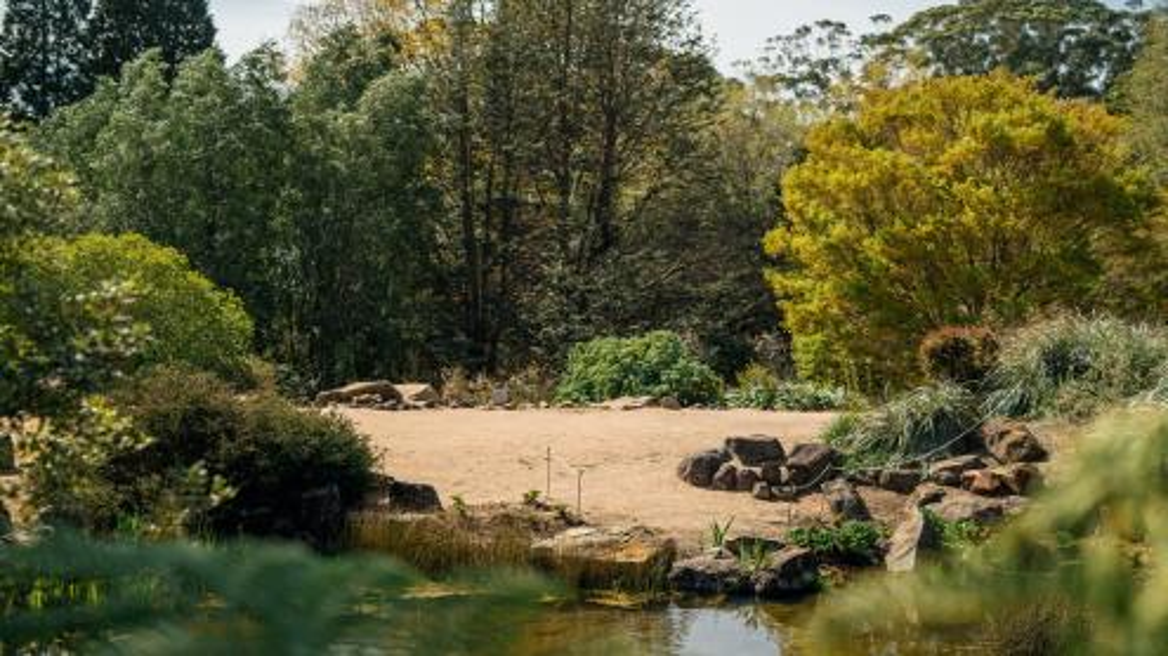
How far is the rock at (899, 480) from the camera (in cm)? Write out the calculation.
Opposite edges: (877, 477), (920, 482)
Real size: about 34.6 cm
Apparent size = sqrt((920 - 877)^2 + (482 - 477)^2) = 43 px
Focal length: about 1370 px
Distance = focal length * real size / apparent size = 1370 * 34.6 / 43 = 1102.4 cm
